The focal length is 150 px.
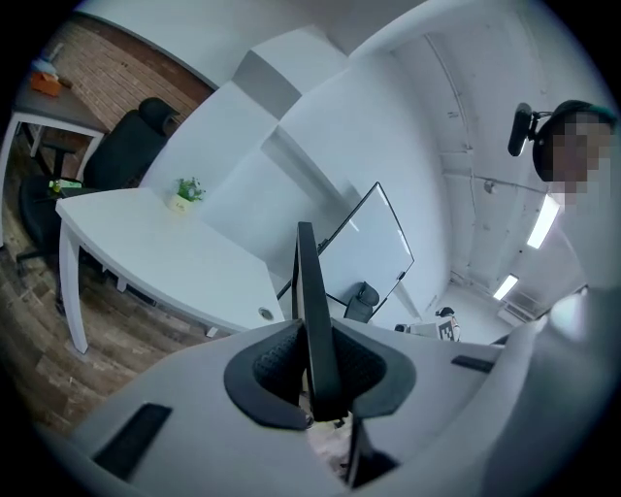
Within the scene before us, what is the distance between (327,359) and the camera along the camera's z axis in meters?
0.075

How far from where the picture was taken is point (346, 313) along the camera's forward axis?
101.9 centimetres

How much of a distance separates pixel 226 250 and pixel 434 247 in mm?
2871

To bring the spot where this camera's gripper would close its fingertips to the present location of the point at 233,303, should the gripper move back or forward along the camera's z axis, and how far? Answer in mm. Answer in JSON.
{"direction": "forward", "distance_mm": 301}

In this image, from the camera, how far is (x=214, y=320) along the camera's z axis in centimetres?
31.4

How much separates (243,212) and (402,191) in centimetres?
148.2

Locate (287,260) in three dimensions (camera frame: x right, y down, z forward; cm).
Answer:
(-20.9, 10.2, 120.9)

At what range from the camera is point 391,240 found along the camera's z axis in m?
1.241

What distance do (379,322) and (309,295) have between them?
280.1 centimetres

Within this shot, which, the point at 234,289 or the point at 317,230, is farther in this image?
the point at 317,230

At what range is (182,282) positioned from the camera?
309 millimetres

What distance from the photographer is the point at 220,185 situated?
2.245ft

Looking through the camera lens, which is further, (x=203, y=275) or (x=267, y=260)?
(x=267, y=260)

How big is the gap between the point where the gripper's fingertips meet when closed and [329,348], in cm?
3.1

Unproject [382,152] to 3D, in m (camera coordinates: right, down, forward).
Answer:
(0.605, -0.828, 1.064)

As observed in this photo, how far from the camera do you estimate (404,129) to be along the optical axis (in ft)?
3.507

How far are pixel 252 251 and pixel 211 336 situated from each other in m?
0.748

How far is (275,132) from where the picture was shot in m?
0.816

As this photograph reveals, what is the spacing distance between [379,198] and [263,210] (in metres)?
0.859

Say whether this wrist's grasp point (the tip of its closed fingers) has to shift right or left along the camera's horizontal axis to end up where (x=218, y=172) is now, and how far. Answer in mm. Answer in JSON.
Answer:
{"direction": "left", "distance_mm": 511}

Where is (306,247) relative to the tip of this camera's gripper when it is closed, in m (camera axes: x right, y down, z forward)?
(-0.014, -0.055, 0.016)

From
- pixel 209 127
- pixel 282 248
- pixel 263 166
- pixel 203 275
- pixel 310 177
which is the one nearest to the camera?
pixel 203 275

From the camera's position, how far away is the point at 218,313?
33.3 centimetres

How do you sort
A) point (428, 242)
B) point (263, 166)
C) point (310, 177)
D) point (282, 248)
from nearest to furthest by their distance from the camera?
point (263, 166) < point (310, 177) < point (282, 248) < point (428, 242)

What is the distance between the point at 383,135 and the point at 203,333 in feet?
7.165

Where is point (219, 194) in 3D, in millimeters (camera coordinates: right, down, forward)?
(-610, -354, 836)
